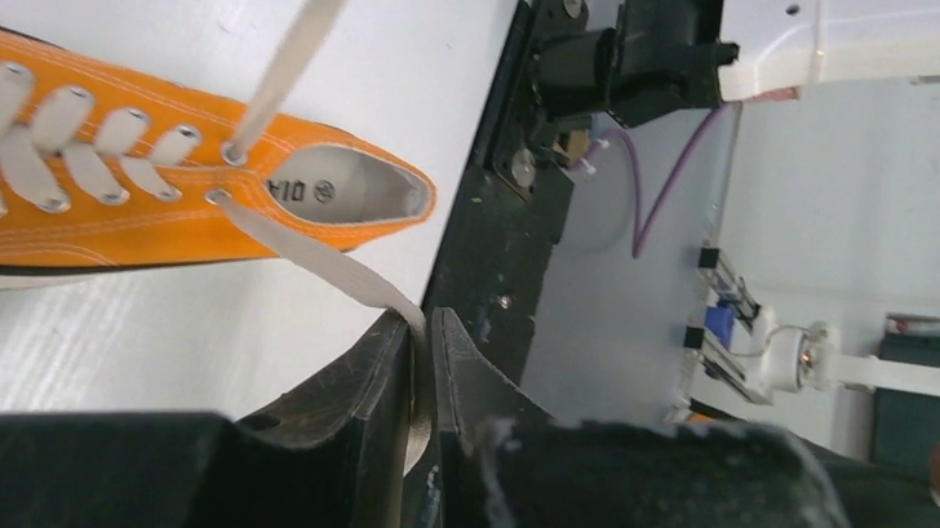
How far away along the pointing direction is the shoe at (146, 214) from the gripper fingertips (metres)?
0.05 m
